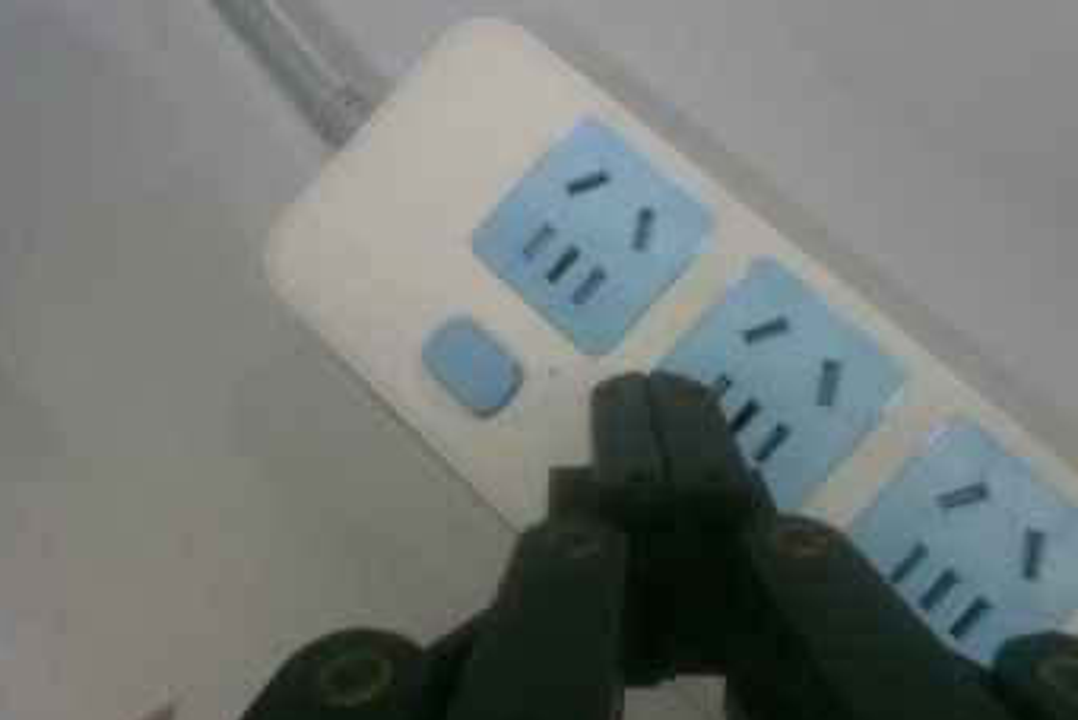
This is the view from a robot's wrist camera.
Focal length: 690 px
> What's the overall length of the blue button in m? Round it. Return JSON.
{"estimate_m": 0.02}
> Camera-to-strip range in m? Round it. Return JSON.
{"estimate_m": 0.13}
> How far back from the lens is the blue button in m? Round it. Return JSON.
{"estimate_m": 0.13}
